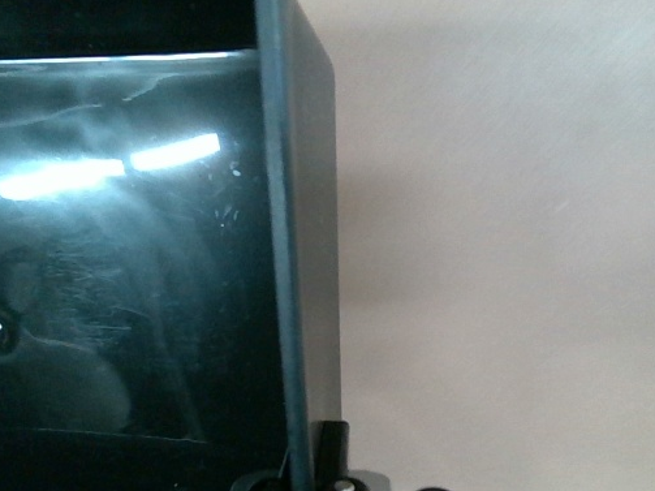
The depth at pixel <460, 82> is 23.7 centimeters.
The camera is separated from pixel <429, 95> by 24.1 centimeters.
The camera's distance to pixel <98, 274> comes out to 23.9 centimeters.
The range from the camera to pixel <111, 64> is 21.7 centimeters.
The camera's distance to pixel <567, 190> comes out to 24.0 centimeters.
The 3D distance between pixel <98, 274> and pixel <429, 95> comes to 17.7 centimeters.
Between pixel <460, 82> and pixel <511, 227>, the distance is 7.4 centimeters.
